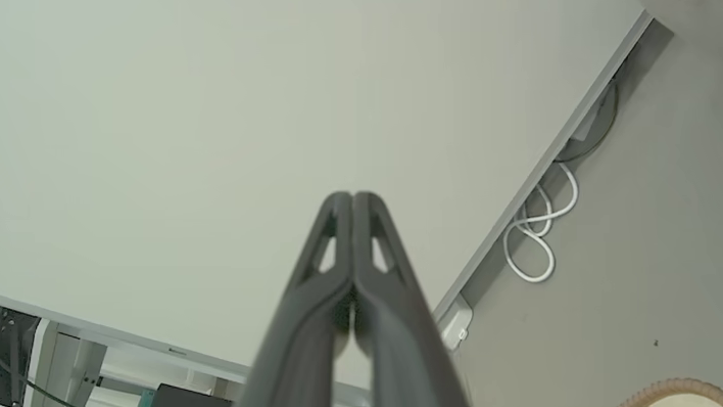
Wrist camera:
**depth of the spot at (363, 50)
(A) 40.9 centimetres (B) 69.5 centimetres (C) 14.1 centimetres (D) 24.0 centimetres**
B

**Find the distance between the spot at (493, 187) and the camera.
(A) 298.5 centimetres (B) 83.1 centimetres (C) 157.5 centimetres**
B

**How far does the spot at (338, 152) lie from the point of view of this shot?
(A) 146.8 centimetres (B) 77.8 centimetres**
B

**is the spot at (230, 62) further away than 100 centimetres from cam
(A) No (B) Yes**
A

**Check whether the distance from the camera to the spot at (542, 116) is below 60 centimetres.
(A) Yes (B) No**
B

